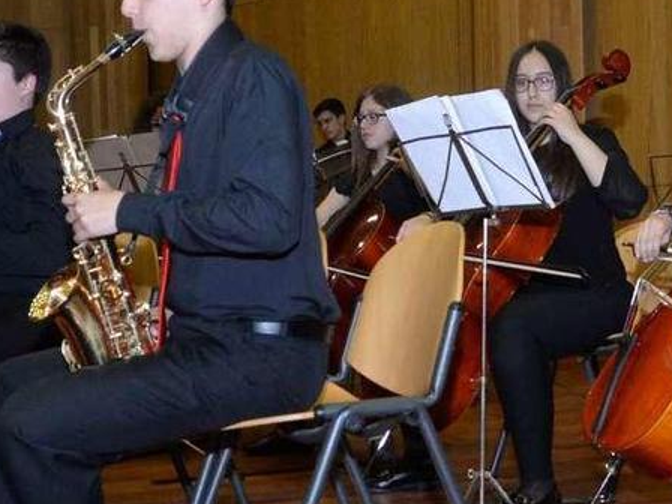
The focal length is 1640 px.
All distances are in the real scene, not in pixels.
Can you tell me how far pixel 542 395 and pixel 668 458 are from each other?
2.42 feet

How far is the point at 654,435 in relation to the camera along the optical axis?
11.0 feet

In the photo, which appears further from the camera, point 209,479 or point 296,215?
point 209,479

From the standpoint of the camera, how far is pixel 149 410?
2482 millimetres

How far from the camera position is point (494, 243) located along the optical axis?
4248mm

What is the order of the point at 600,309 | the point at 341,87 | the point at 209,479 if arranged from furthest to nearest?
the point at 341,87 > the point at 600,309 > the point at 209,479

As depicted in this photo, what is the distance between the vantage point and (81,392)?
2474 mm

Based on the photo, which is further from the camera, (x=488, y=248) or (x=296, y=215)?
(x=488, y=248)

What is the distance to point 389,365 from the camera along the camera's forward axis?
291 centimetres

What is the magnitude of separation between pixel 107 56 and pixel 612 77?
1.58 metres

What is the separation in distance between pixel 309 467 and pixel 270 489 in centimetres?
39

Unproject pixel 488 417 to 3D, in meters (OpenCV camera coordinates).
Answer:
(0.56, 0.61, 6.01)

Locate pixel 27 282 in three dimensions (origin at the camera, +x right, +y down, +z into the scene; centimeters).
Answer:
(-74, 7, 393)

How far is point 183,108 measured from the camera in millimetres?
2655

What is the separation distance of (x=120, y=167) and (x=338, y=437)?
241 centimetres

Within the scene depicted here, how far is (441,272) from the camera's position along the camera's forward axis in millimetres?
2844

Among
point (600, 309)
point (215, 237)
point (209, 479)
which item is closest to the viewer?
point (215, 237)

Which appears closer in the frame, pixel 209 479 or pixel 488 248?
pixel 209 479

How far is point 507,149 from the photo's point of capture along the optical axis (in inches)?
143

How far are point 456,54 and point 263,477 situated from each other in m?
4.21

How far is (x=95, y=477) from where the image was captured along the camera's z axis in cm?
254

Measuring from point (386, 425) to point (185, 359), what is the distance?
55 centimetres

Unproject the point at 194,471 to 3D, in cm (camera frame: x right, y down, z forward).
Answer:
(-43, 67, 498)
